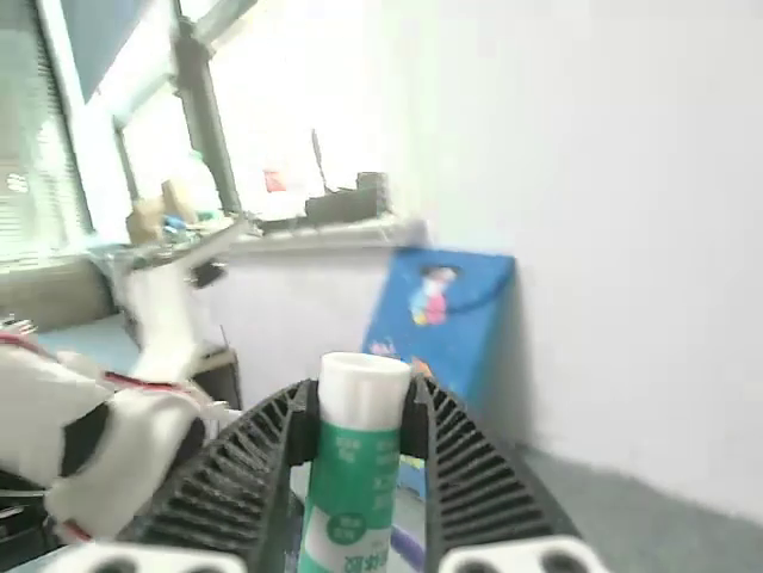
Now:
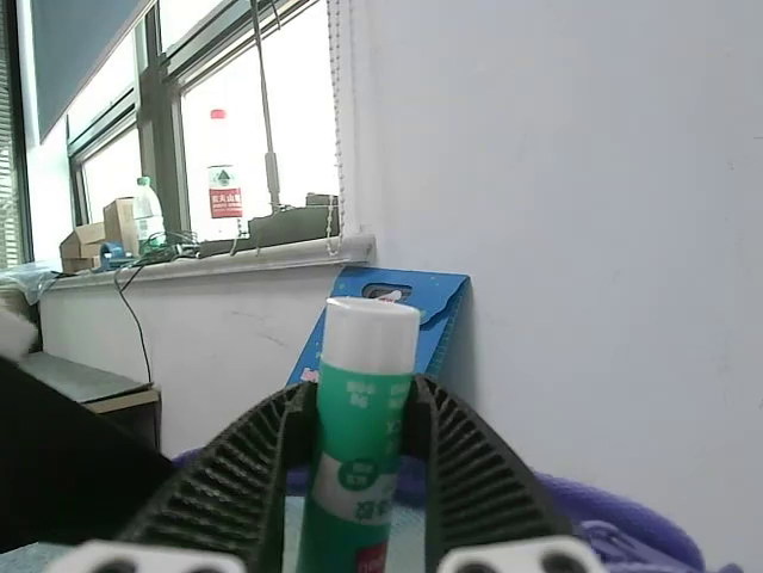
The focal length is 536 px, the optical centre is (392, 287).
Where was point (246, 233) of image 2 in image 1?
[303, 212]
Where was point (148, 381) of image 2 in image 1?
[224, 344]
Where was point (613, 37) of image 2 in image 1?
[642, 42]
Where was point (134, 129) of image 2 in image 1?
[175, 98]
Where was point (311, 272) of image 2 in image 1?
[367, 250]
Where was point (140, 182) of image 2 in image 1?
[191, 156]
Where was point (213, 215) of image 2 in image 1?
[269, 189]
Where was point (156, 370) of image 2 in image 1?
[230, 334]
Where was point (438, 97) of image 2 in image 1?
[477, 91]
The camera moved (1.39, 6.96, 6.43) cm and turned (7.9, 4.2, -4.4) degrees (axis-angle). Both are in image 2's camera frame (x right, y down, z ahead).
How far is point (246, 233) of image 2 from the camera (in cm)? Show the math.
In image 1: (303, 212)
Lens distortion: small
With the camera's turn undone = (303, 212) rotated by (-7.9, -4.2, 4.4) degrees = (266, 278)
Shift in y = 278 − 233 = 45 px
Pixels from centre = 278 − 287 = -9 px
Depth = (focal length × move down − pixels from centre × move ahead) / shift = (536 × 6.96 − (-9) × 6.43) / 45 = (3730.56 − (-57.87)) / 45 = 3788.43 / 45 = 84.2 cm
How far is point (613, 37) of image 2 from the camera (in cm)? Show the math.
In image 1: (642, 42)
Lens distortion: small
With the camera's turn undone = (642, 42) rotated by (-7.9, -4.2, 4.4) degrees = (599, 149)
Shift in y = 149 − 37 = 112 px
Pixels from centre = 149 − 287 = -138 px
Depth = (focal length × move down − pixels from centre × move ahead) / shift = (536 × 6.96 − (-138) × 6.43) / 112 = (3730.56 − (-887.34)) / 112 = 4617.9 / 112 = 41.2 cm
